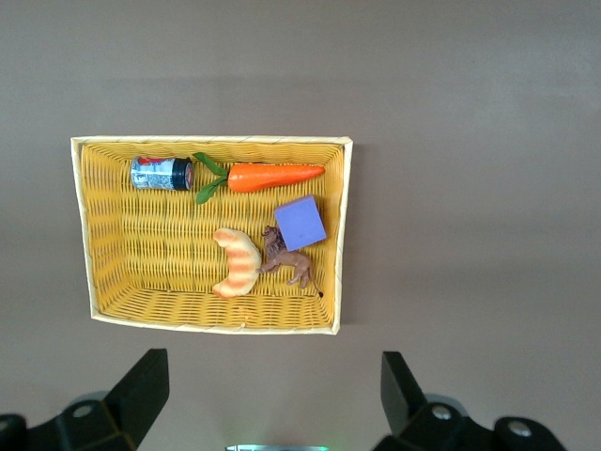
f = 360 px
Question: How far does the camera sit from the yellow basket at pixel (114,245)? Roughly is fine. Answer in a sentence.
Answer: I'd estimate 58cm.

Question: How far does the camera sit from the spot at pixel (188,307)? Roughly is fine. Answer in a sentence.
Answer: I'd estimate 58cm.

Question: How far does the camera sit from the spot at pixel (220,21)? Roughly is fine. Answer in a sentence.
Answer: I'd estimate 52cm.

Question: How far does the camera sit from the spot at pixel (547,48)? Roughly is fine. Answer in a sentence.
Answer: I'd estimate 51cm.

